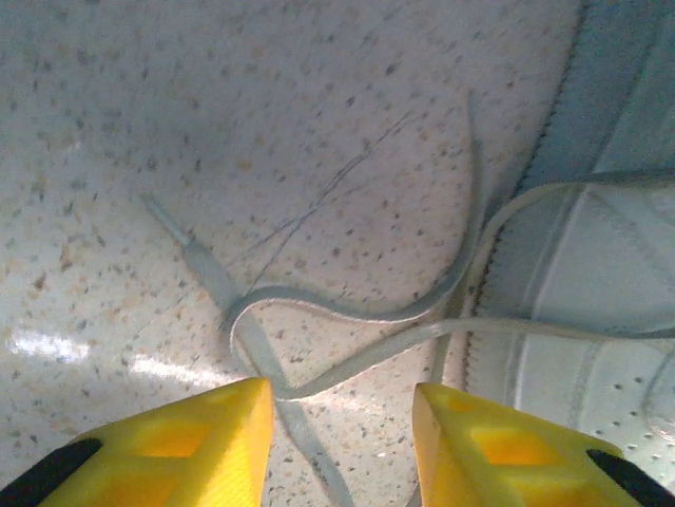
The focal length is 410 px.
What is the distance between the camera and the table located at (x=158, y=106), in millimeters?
About 122 mm

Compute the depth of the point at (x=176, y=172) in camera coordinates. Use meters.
About 0.128 m

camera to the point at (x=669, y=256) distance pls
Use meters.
About 0.133 m

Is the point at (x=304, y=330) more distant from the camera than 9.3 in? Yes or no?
No

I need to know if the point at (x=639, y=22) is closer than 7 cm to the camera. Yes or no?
No

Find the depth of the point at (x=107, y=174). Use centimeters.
About 12.1 cm

